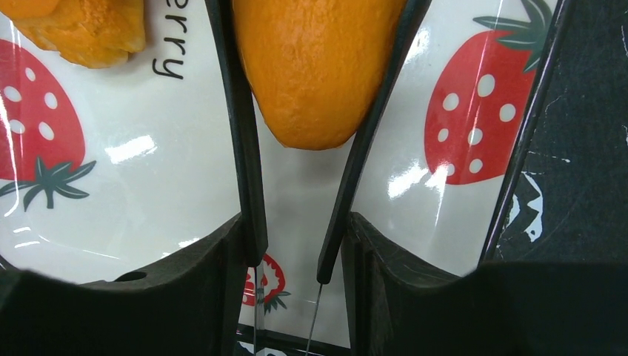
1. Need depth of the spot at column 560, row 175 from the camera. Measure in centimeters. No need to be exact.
roughly 15 cm
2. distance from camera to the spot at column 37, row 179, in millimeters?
roughly 172 mm
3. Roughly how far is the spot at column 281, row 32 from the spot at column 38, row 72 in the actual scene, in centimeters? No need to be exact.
roughly 15 cm
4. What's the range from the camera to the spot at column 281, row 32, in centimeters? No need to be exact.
roughly 9 cm
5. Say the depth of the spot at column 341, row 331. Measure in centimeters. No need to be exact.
roughly 17 cm
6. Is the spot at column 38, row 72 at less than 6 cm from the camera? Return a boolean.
false
